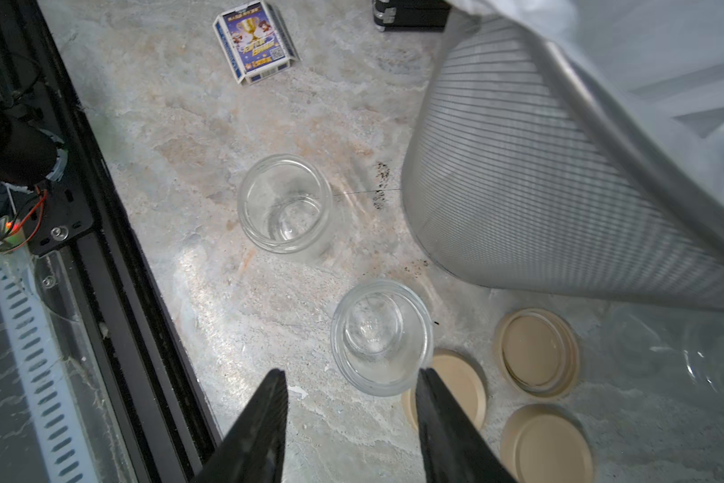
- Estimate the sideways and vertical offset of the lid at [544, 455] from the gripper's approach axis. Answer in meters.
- It's 0.194 m right and 0.247 m down.
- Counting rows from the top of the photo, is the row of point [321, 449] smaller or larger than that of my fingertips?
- The row number is larger for point [321, 449].
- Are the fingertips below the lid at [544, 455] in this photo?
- No.
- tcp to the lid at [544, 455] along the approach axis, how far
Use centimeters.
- Around 10.8 cm to go.
